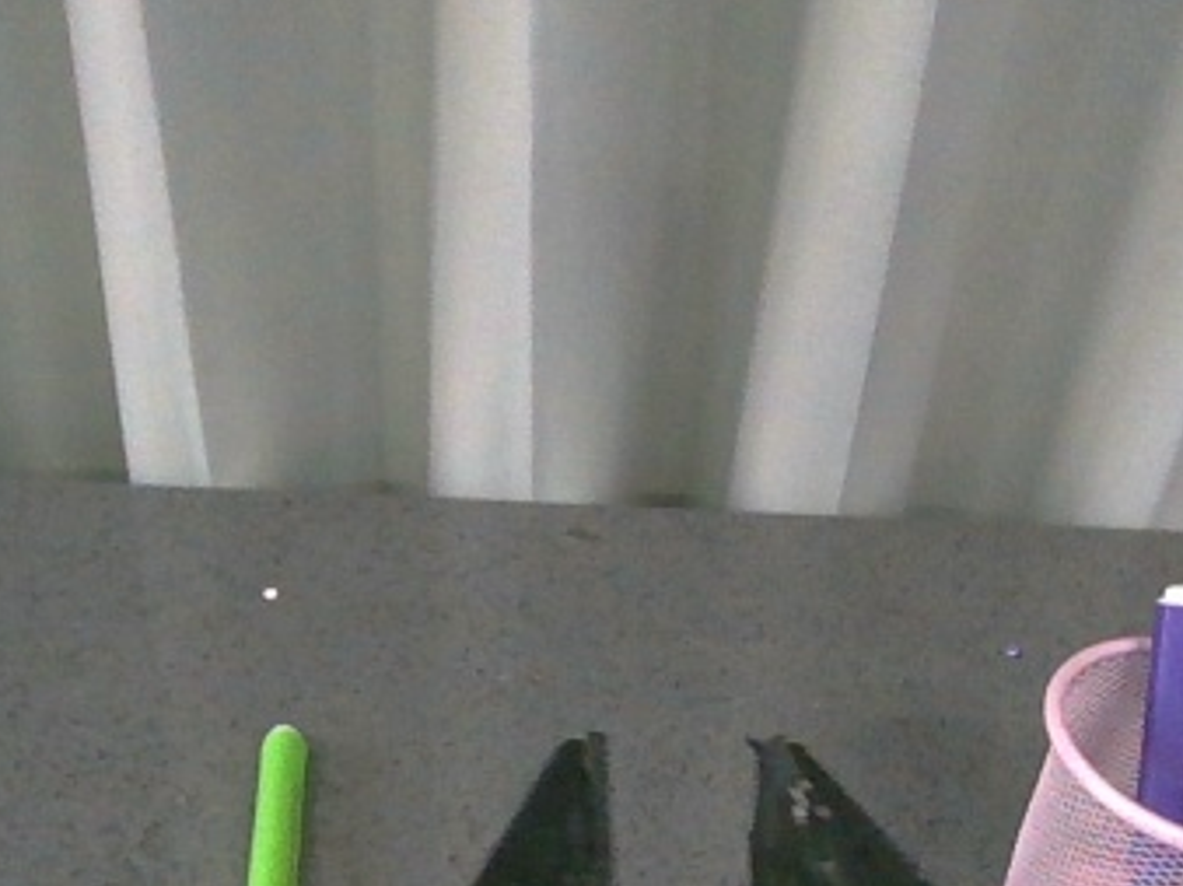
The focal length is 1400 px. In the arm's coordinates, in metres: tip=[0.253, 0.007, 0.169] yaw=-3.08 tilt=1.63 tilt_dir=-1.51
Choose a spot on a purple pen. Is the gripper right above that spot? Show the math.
Purple pen: pixel (1181, 618)
Going straight down, the gripper lands: below the image
Offset right in the image ≈ 0.184 m
Offset up in the image ≈ 0.265 m
Image right, in the arm's axes = (cos(yaw), sin(yaw)) = (cos(-3.08), sin(-3.08)) = (-0.998, -0.062)
Image up, in the arm's axes = (-sin(yaw), cos(yaw)) = (0.062, -0.998)
Move = offset right · image right + offset up · image up = 0.184 · (-0.998, -0.062) + 0.265 · (0.062, -0.998) = (-0.167, -0.276) m
Target = tip + move = (0.253, 0.007) + (-0.167, -0.276) = (0.086, -0.269) m
Length of the move = √((-0.167)² + (-0.276)²) = 0.323 m
Lined up (within 0.02 m)? 0.323 ≥ 0.02, so no
